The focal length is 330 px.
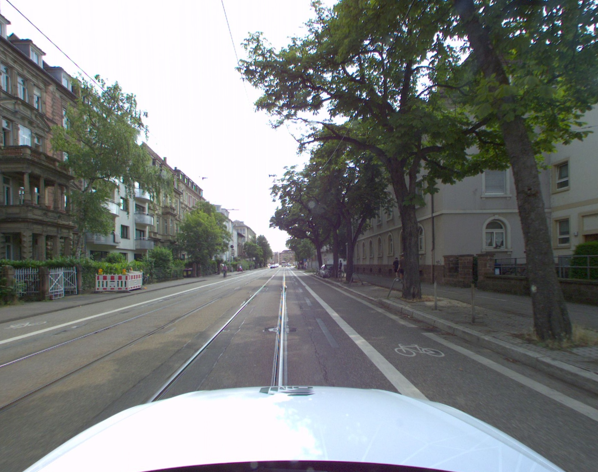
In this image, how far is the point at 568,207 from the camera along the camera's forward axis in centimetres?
1806

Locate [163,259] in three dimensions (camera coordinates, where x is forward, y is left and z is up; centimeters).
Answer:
(2979, 1266, -219)

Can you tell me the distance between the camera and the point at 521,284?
12545 mm

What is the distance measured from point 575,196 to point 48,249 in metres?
32.5

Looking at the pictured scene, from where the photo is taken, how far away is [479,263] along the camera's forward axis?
1535 cm

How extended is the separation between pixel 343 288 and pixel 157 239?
30.7 m

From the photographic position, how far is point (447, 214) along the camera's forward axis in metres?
18.8

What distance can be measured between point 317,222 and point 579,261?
27309mm

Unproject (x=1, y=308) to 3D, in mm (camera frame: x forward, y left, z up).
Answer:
(11262, 10965, -2635)

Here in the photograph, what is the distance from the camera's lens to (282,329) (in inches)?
294

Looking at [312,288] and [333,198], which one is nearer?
[312,288]

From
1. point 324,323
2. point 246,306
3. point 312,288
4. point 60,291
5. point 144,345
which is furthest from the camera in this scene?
point 312,288

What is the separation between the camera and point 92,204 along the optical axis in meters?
20.5

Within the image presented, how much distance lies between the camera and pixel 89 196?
2038 centimetres

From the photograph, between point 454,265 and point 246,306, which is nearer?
point 246,306

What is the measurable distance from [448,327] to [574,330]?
7.53ft

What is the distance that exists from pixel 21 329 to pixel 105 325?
2050mm

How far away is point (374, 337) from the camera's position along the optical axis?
6765 millimetres

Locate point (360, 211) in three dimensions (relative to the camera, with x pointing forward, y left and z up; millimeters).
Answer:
(24186, -4381, 1693)

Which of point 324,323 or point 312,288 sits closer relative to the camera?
point 324,323

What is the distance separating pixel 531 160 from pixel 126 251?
3608cm

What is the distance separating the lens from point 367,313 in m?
10.1

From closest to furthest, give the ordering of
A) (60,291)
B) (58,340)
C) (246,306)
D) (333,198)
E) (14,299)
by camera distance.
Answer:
(58,340) < (246,306) < (14,299) < (60,291) < (333,198)
